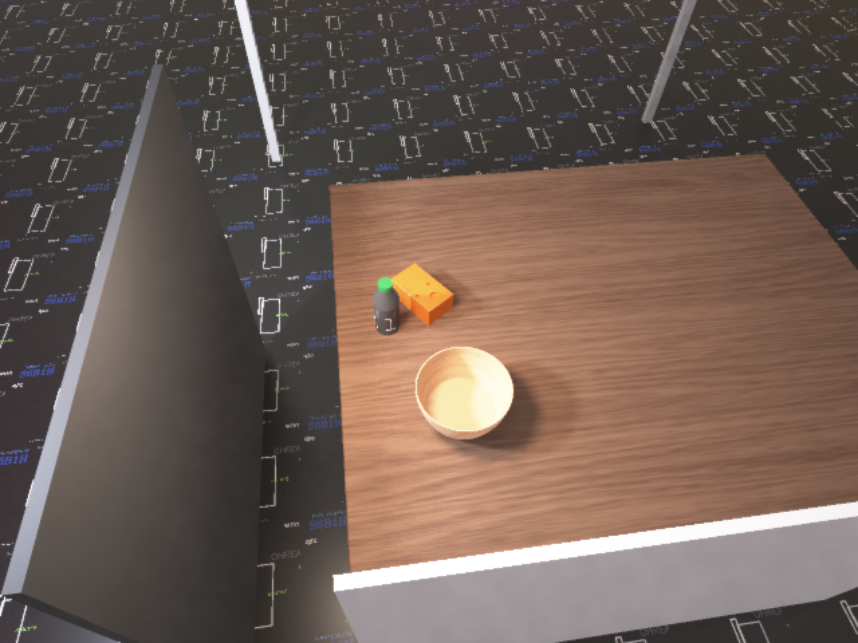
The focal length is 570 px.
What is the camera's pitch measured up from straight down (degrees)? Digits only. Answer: 37
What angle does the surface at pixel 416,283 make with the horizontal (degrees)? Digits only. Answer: 0
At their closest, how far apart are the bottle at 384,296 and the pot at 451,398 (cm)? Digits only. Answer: 13.8
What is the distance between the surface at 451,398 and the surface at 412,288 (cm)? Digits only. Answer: 26.7
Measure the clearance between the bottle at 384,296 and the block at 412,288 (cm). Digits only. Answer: 3.9
